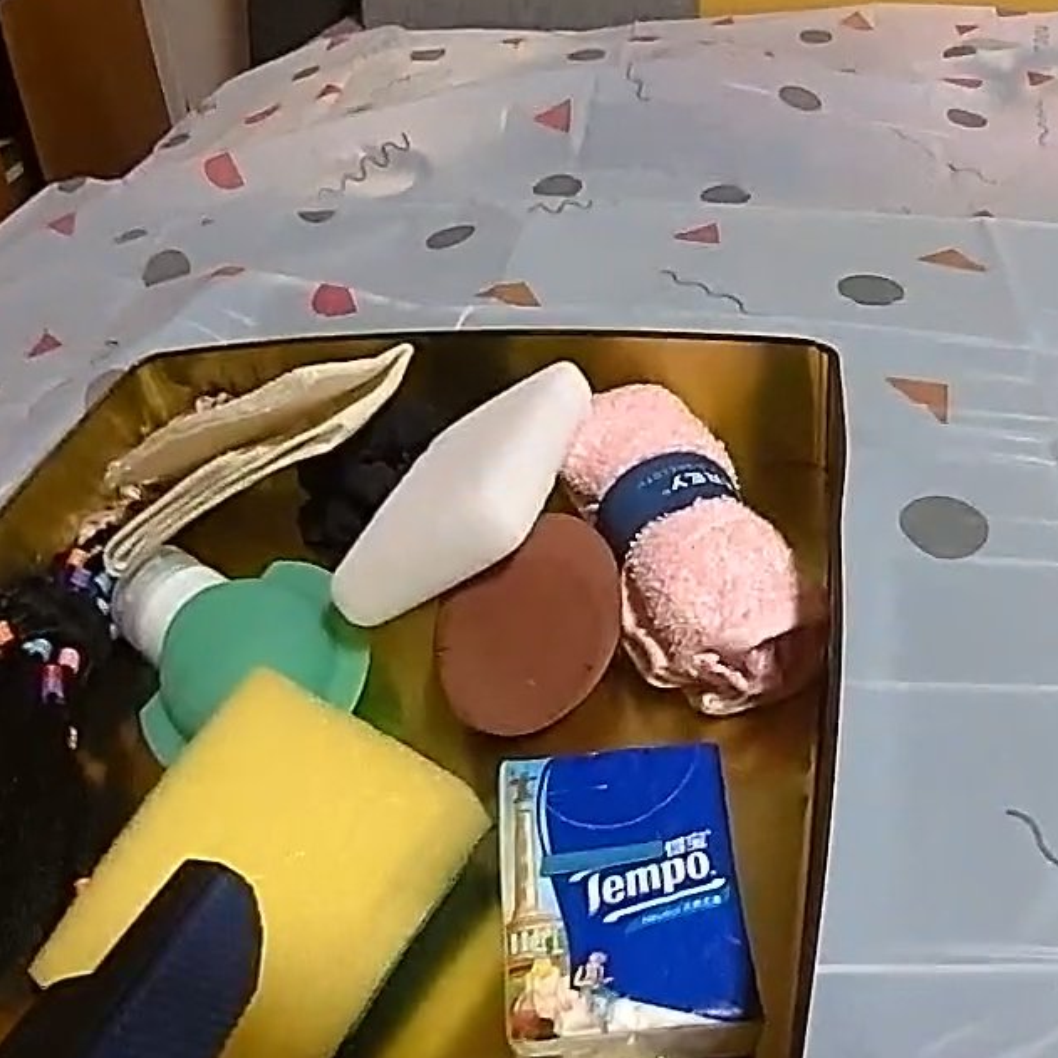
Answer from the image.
<question>If the rolled pink towel at (694, 552) were knocked straight sideways toward the farther of the photo's left and right edges, which edge would it head for, right or left?
A: right
B: left</question>
<answer>B</answer>
<question>Would panning the wrist camera slightly right bring the yellow sponge at (294, 872) nearer the image centre?
A: yes
B: no</question>
<answer>B</answer>
<question>If you swept your eyes down from the top edge of the picture, which of the blue Tempo tissue pack or the brown puff would you come to first?
A: the blue Tempo tissue pack
B: the brown puff</question>
<answer>B</answer>
<question>To push the green silicone bottle at (245, 632) off the nearer of the photo's left and right edges, which side of it do I poke, left or right?
A: left
B: right</question>
<answer>B</answer>
<question>If you stood in front of the camera looking at it, would the yellow sponge at (294, 872) be on your right?
A: no
B: yes</question>
<answer>B</answer>
<question>Which side of the green silicone bottle at (245, 632), left or right as the camera sees it, would you poke so that it slides farther from the blue Tempo tissue pack?
A: left
B: right</question>
<answer>B</answer>
